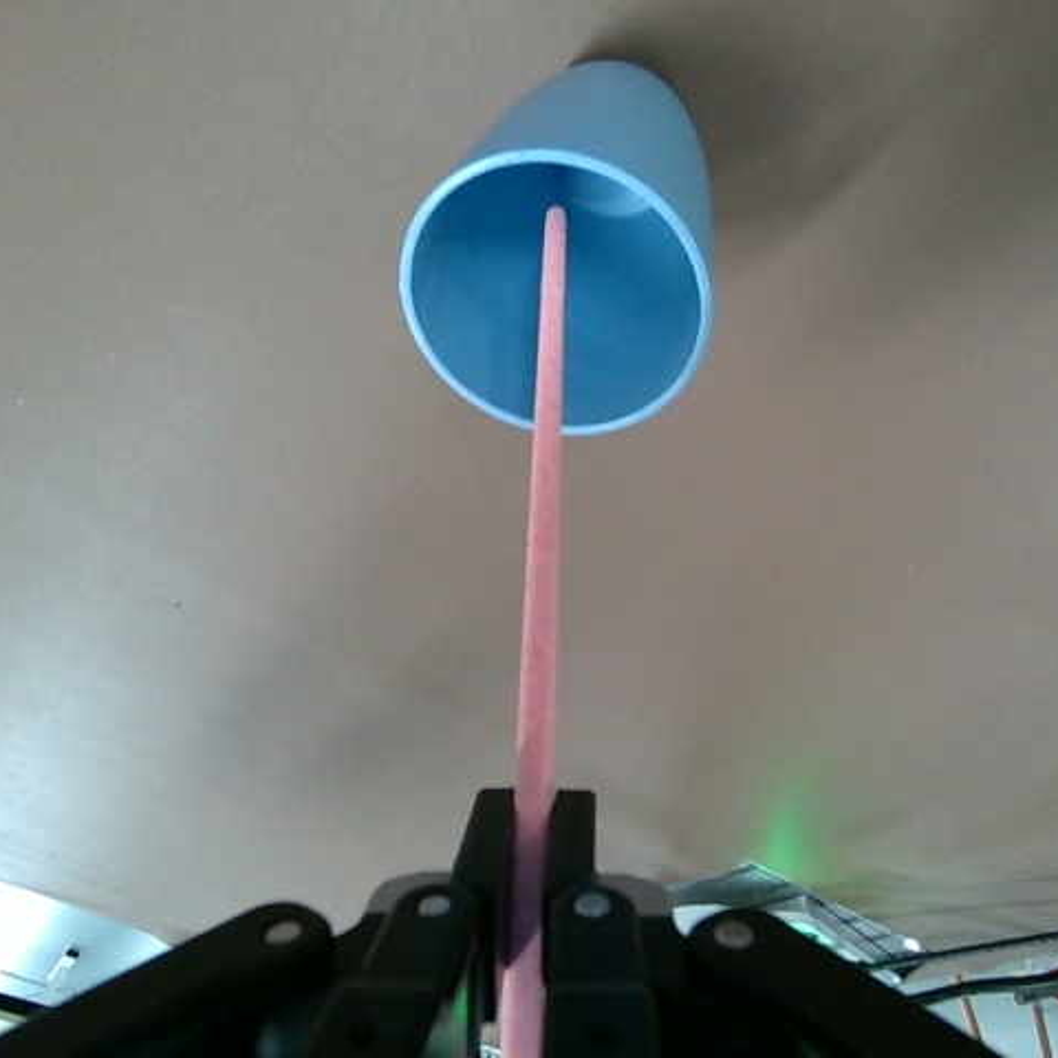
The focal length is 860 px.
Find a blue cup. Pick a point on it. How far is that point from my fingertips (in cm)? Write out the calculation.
Where the fingertips would meet: pixel (540, 842), depth ~ 16.4 cm
Blue cup: pixel (598, 144), depth ~ 19.0 cm
Ahead = object depth - fingertip depth = 19.0 - 16.4 = 2.6 cm
Right of the fingertips ~ 1.1 cm
Down from the fingertips ~ -14.6 cm
Distance = sqrt(ahead**2 + right**2 + down**2) = sqrt(2.6**2 + 1.1**2 + (-14.6)**2) = 14.9 cm
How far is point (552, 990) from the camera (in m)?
0.093
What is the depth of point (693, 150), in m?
0.228
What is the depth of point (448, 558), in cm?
44.5
